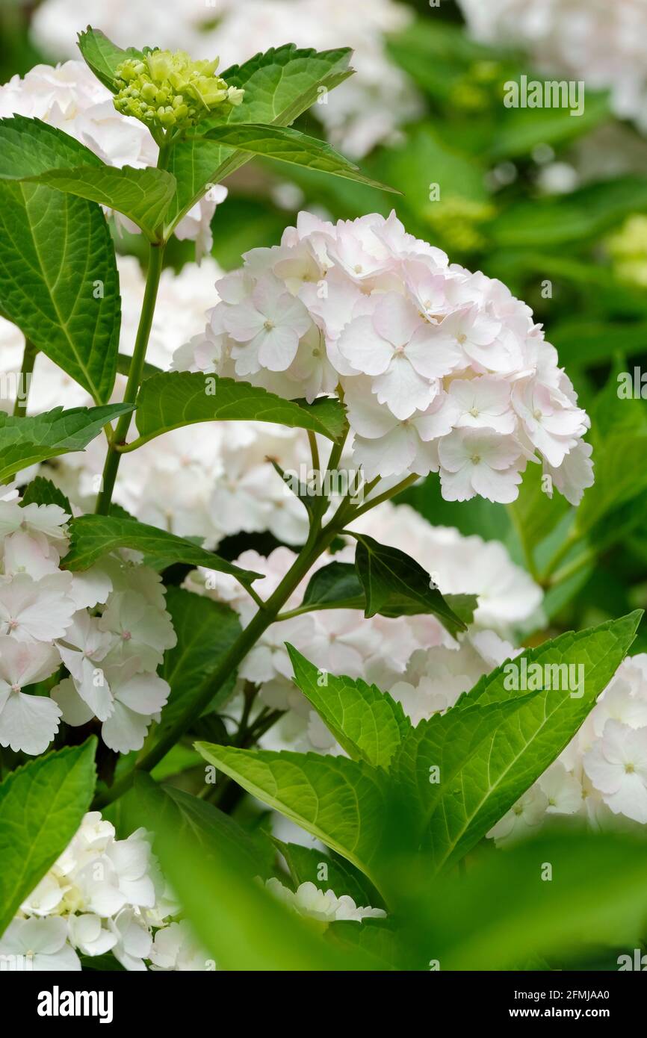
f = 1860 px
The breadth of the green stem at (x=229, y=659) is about 0.3 in.
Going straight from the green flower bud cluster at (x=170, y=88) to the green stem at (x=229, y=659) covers 9.1 in.
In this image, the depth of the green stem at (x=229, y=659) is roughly 30.2 in.
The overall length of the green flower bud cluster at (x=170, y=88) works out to 1.9 in.
